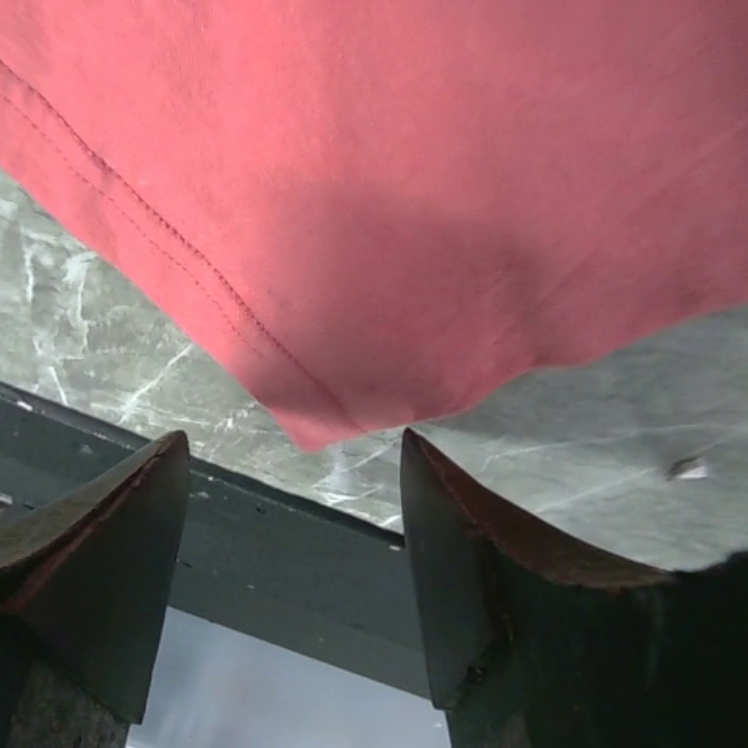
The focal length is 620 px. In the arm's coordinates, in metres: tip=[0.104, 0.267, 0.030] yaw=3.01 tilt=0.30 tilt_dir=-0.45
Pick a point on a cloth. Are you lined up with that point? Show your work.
Cloth: pixel (397, 203)
Spot straight below the gripper: (313, 396)
Gap right in the image ≈ 0.017 m
Gap up in the image ≈ 0.058 m
Image right, in the arm's axes = (cos(yaw), sin(yaw)) = (cos(3.01), sin(3.01)) = (-0.991, 0.131)
Image up, in the arm's axes = (-sin(yaw), cos(yaw)) = (-0.131, -0.991)
Move = gap right × image right + gap up × image up = 0.017 × (-0.991, 0.131) + 0.058 × (-0.131, -0.991) = (-0.024, -0.055) m
Goal = tip + move = (0.104, 0.267) + (-0.024, -0.055) = (0.080, 0.212) m
Distance to move = √((-0.024)² + (-0.055)²) = 0.060 m
Lined up (within 0.02 m)? 0.060 ≥ 0.02, so no
